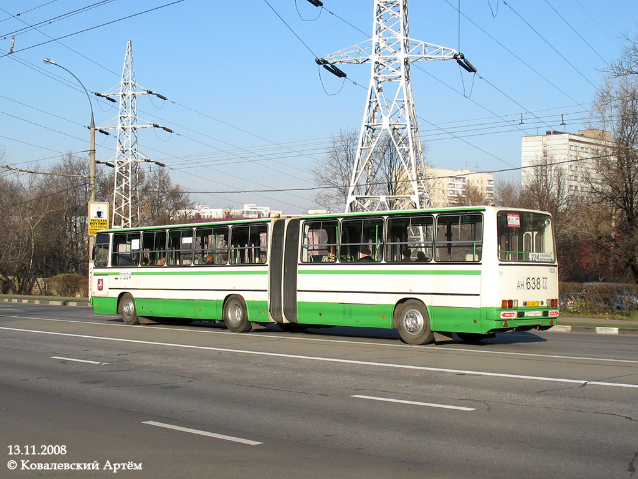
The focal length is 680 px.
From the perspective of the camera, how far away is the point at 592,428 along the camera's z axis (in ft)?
23.4

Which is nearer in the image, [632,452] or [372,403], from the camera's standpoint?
[632,452]

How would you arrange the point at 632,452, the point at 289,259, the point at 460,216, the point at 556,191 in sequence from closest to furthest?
the point at 632,452 → the point at 460,216 → the point at 289,259 → the point at 556,191

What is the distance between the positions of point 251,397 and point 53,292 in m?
41.9

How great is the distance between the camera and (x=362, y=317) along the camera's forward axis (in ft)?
52.4

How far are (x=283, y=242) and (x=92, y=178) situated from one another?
19.4 meters

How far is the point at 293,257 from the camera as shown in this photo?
691 inches

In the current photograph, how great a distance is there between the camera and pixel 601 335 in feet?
61.9

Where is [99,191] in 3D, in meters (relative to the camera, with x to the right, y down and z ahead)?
(-23.29, -5.14, 71.94)

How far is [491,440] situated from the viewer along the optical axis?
22.1ft

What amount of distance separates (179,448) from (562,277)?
148 feet

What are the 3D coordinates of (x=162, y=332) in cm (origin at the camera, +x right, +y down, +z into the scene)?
(-430, 257, 1864)

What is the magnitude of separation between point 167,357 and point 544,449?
8.69 metres

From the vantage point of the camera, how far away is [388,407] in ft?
27.5

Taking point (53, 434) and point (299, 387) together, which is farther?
point (299, 387)

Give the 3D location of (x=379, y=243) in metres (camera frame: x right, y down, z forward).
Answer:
(1.41, 0.09, 15.84)

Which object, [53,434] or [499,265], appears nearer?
[53,434]

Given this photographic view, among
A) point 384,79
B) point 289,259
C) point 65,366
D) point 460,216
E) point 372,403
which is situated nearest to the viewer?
point 372,403

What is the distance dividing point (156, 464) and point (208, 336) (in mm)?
11514

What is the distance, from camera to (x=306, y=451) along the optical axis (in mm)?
6422

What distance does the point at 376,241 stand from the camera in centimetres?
1589

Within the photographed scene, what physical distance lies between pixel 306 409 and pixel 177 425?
5.40 feet

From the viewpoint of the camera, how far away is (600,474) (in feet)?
18.3
